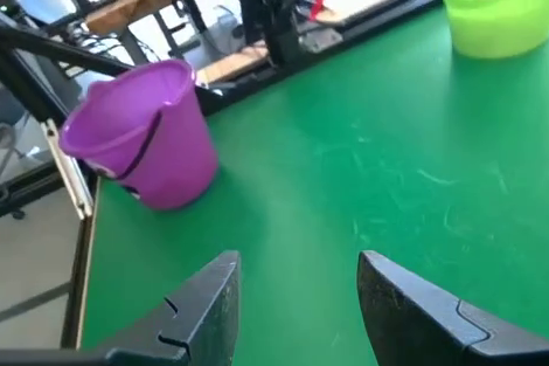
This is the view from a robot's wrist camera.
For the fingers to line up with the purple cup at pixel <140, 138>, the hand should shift 0.141 metres left.
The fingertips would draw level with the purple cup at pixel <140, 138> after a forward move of 0.274 metres.
